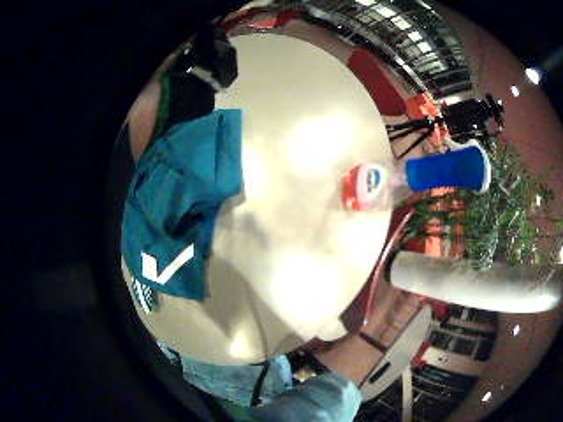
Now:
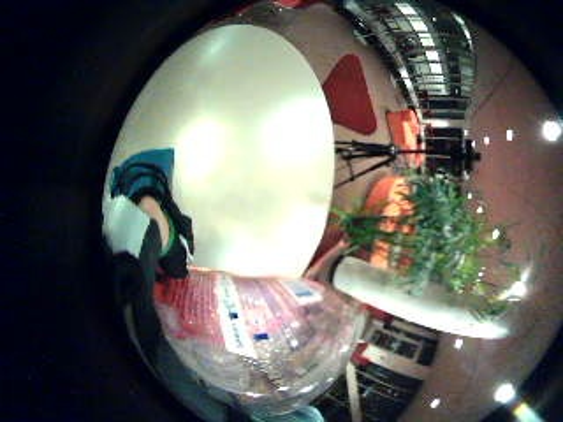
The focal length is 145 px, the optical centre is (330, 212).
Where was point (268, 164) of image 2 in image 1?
[339, 133]
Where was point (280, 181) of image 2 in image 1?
[353, 148]
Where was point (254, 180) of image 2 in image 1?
[330, 145]
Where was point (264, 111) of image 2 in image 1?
[320, 93]
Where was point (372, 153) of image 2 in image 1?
[413, 127]
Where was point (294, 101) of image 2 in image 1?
[339, 86]
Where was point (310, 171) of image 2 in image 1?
[373, 141]
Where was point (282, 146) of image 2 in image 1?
[345, 120]
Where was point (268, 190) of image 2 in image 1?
[345, 155]
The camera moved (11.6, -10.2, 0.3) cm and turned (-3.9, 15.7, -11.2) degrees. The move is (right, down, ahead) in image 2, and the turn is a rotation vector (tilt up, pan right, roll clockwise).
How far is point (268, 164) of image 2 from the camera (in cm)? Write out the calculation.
Same point in image 1: (339, 133)
Lens distortion: too large to triangulate
Depth by eye ≈ 29.5 cm
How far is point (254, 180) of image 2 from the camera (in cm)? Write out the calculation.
Same point in image 1: (330, 145)
Lens distortion: too large to triangulate
Depth by eye ≈ 27.7 cm
